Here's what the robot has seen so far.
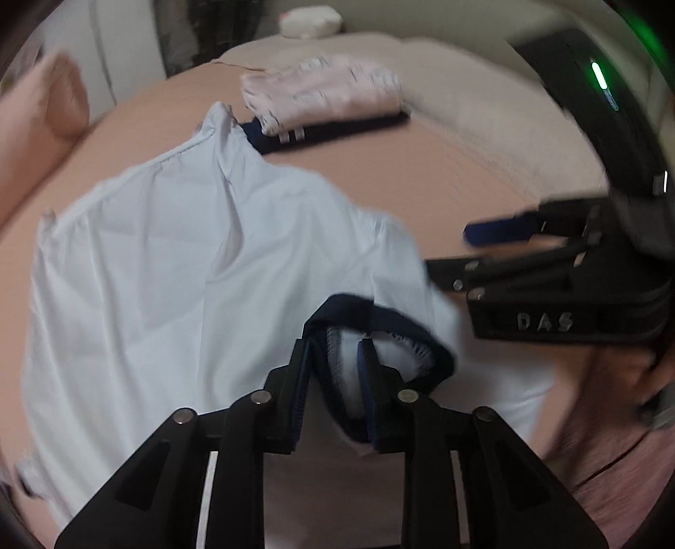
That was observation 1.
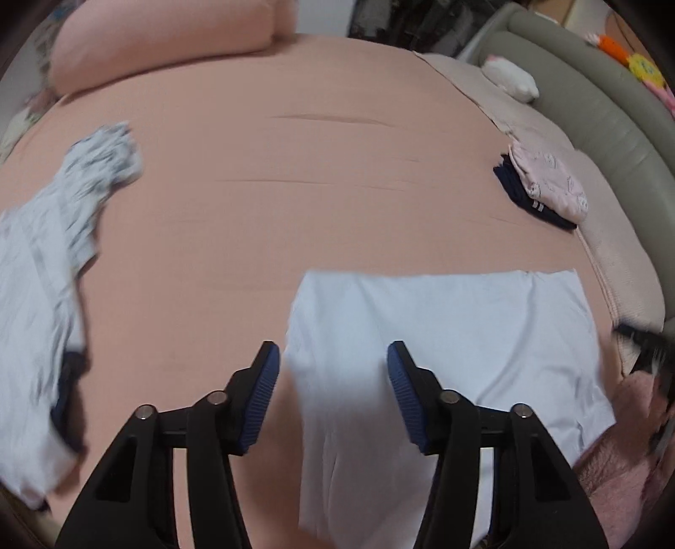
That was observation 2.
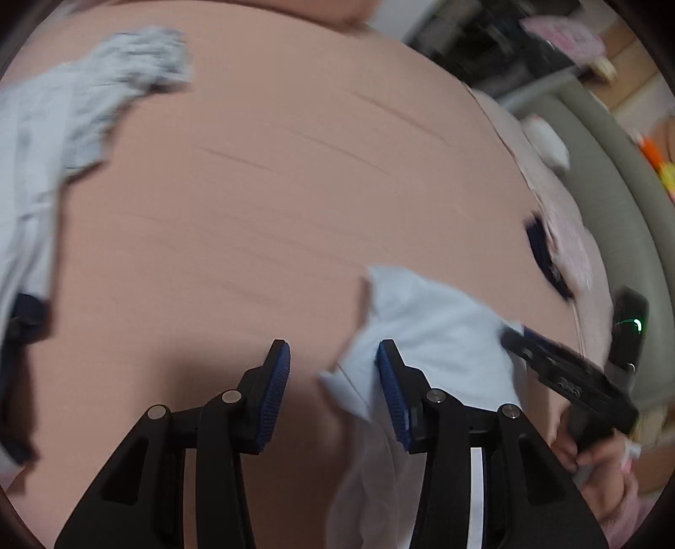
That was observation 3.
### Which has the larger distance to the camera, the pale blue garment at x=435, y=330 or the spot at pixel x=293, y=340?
the pale blue garment at x=435, y=330

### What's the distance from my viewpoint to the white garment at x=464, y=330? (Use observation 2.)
Depth: 183 mm.

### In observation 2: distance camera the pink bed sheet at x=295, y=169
It's roughly 252 mm from the lens.

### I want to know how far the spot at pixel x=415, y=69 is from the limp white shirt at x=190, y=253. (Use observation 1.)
Somewhere around 479 mm.

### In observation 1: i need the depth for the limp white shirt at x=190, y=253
Depth: 173 mm.

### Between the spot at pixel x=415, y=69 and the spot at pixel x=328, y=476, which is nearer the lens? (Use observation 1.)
It's the spot at pixel x=328, y=476.

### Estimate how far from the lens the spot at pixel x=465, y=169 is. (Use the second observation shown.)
Around 322 mm.

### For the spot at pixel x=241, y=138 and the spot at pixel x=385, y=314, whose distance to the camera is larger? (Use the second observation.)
Probably the spot at pixel x=241, y=138.

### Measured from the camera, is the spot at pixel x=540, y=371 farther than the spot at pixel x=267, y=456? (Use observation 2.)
yes

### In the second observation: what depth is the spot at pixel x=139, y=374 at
The camera is 138 mm from the spot at pixel x=139, y=374.

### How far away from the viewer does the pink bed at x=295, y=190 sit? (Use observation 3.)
150 mm.

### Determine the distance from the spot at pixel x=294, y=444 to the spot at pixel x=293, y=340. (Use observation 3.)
Around 49 mm, point to point.

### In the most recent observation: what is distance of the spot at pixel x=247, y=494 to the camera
About 79 mm.

